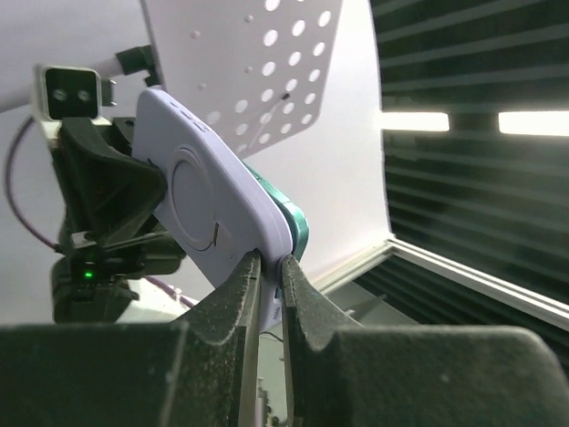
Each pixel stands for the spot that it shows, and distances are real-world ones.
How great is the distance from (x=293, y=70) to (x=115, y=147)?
30.9cm

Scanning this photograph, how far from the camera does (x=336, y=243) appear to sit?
3.081 feet

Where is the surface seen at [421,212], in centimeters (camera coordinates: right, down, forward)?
(118.7, -1.1, 311.5)

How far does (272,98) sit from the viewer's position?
52.0 cm

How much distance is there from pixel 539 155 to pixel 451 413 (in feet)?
8.754

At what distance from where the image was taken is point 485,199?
8.498ft

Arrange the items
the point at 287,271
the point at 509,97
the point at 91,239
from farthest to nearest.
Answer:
the point at 509,97 > the point at 91,239 > the point at 287,271

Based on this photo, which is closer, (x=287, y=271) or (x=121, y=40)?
(x=287, y=271)

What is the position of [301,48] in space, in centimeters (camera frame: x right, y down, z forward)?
(2.3, -22.5, 49.1)

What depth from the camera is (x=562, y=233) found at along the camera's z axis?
7.316 ft

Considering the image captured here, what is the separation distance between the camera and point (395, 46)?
110.66 inches

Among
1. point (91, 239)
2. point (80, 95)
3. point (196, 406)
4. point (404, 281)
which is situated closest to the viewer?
point (196, 406)

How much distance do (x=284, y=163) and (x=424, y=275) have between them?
278.7 centimetres

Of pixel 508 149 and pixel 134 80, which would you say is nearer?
pixel 134 80

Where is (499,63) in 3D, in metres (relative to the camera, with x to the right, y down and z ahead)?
(1.313, -0.917, 2.205)

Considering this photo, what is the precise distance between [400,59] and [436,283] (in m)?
1.875

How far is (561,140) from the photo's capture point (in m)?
2.061

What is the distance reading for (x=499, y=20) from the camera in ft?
6.954

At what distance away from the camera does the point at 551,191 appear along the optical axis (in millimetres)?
2198

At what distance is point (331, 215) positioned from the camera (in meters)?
0.905

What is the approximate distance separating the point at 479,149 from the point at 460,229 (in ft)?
2.211

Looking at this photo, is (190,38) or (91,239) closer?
(91,239)

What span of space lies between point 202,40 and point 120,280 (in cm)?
26.7
